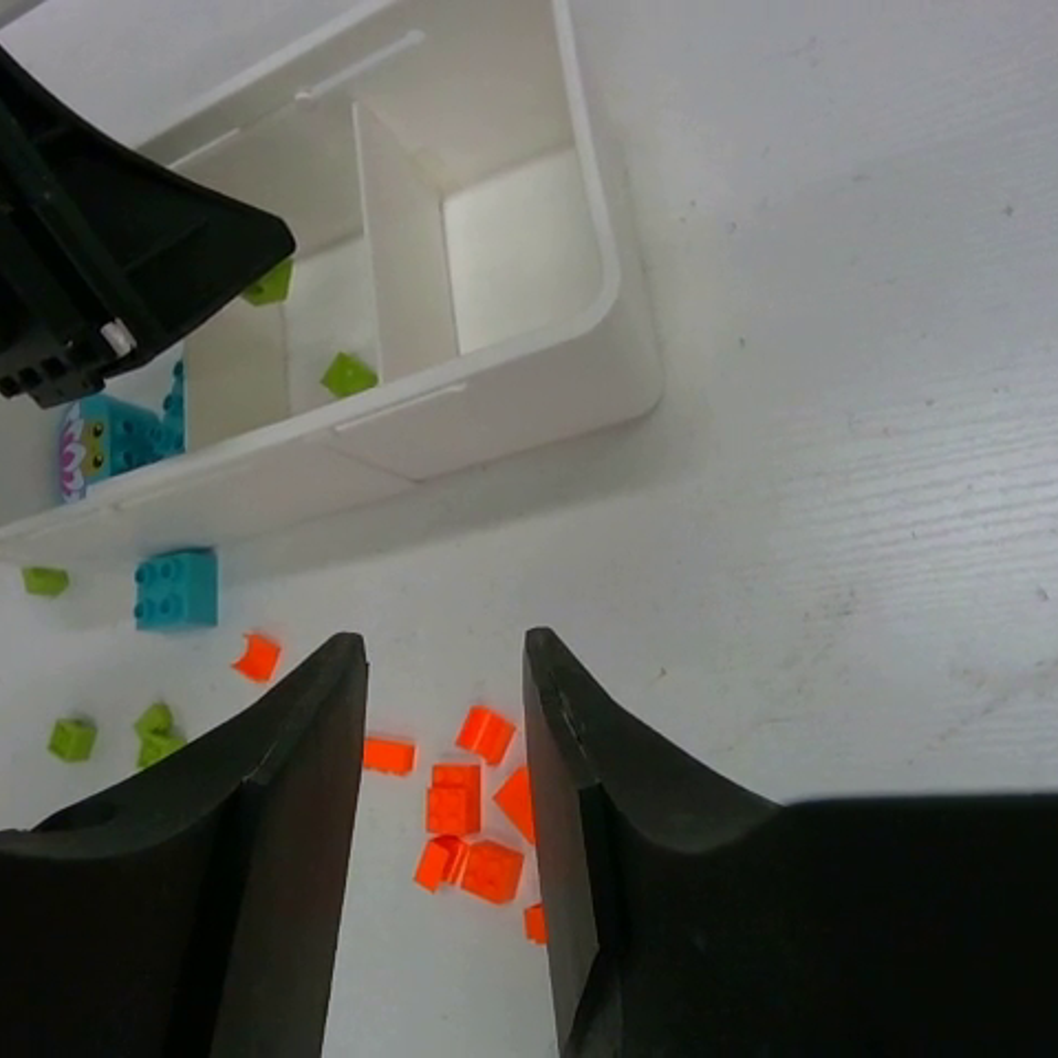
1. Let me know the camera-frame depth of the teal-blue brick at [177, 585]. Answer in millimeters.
382 millimetres
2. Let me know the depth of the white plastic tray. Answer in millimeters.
338 millimetres
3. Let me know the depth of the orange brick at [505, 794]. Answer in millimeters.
299 millimetres
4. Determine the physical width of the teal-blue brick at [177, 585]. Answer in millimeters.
36 millimetres
